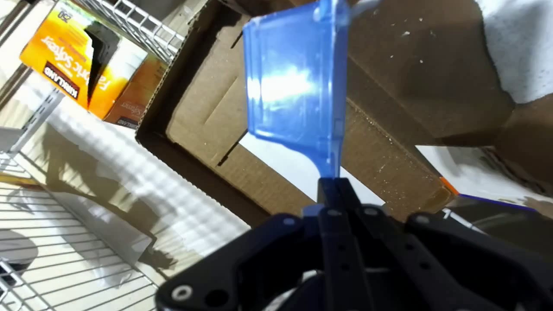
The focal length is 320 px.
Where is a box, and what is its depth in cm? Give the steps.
Location: (93, 63)
Edges: (72, 98), (118, 32)
Apparent size = sqrt((118 - 72)**2 + (98 - 32)**2) = 80 px
True size ~ 12.3 cm
Distance from the camera = focal length * true size / apparent size = 320 * 12.3 / 80 = 49.2 cm
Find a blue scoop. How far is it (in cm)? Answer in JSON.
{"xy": [296, 37], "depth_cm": 15.2}
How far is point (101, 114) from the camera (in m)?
0.488
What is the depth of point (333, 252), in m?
0.094
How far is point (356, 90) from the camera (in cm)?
28.7
